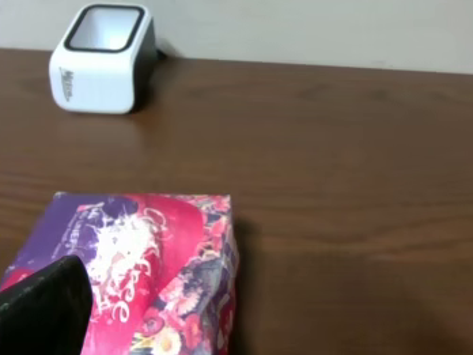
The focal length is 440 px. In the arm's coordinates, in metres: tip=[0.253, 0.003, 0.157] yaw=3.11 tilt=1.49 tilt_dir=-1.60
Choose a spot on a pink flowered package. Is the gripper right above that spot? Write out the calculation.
Pink flowered package: pixel (150, 240)
Spot straight below the gripper: below the picture
Offset right in the picture ≈ -0.079 m
Offset up in the picture ≈ 0.113 m
Picture right, in the arm's axes = (cos(yaw), sin(yaw)) = (cos(3.11), sin(3.11)) = (-1.000, 0.032)
Picture up, in the arm's axes = (-sin(yaw), cos(yaw)) = (-0.032, -1.000)
Move = offset right × picture right + offset up × picture up = -0.079 × (-1.000, 0.032) + 0.113 × (-0.032, -1.000) = (0.075, -0.116) m
Target = tip + move = (0.253, 0.003) + (0.075, -0.116) = (0.328, -0.113) m
Length of the move = √(0.075² + (-0.116)²) = 0.138 m
Lined up (within 0.02 m)? 0.138 ≥ 0.02, so no
